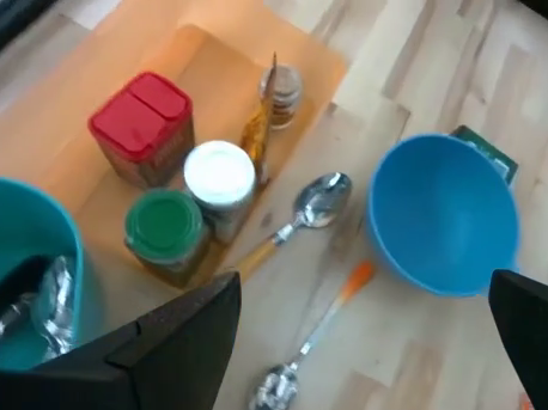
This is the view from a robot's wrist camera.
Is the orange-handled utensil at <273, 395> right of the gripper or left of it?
left
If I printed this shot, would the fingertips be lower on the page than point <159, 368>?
no
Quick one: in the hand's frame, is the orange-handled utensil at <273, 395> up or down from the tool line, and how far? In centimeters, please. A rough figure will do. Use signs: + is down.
18
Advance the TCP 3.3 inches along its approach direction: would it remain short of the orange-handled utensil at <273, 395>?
yes
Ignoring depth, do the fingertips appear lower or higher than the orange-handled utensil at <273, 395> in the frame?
higher
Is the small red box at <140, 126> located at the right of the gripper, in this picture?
no
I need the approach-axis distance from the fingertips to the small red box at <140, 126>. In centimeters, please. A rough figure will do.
18
